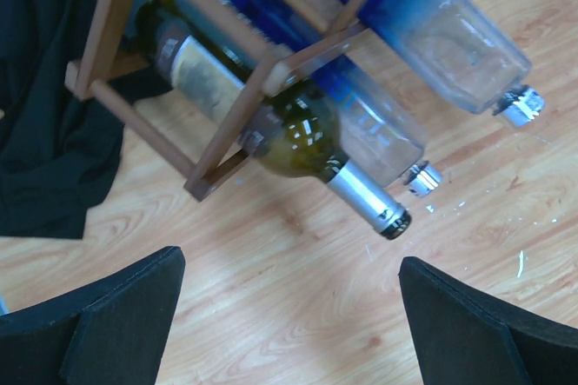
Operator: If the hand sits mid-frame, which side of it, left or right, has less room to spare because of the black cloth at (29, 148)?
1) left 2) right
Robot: 1
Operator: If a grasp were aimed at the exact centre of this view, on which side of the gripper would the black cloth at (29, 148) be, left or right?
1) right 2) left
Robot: 2
